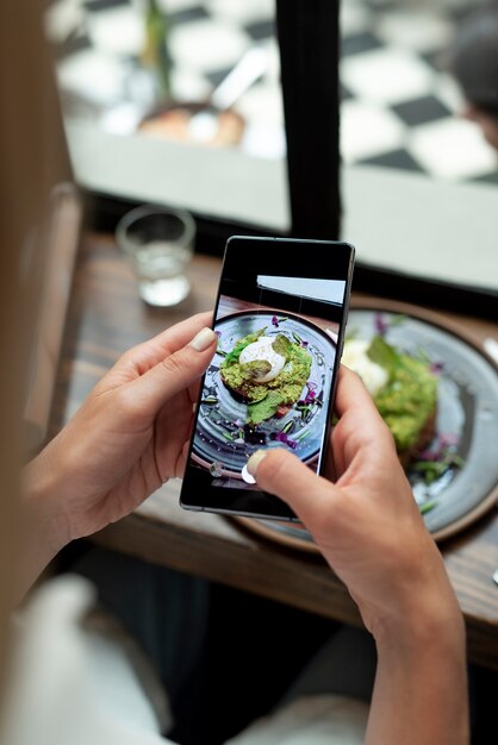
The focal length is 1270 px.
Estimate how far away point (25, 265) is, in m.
0.388
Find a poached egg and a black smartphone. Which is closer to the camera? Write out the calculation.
Poached egg: pixel (363, 365), depth ~ 83.4 cm
Black smartphone: pixel (268, 369), depth ~ 71.5 cm
Comparison: 71.5 < 83.4
Closer to the camera: black smartphone
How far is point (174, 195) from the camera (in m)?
1.060
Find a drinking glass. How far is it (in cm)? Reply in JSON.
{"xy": [159, 251], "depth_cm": 96.8}
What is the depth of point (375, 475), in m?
0.652
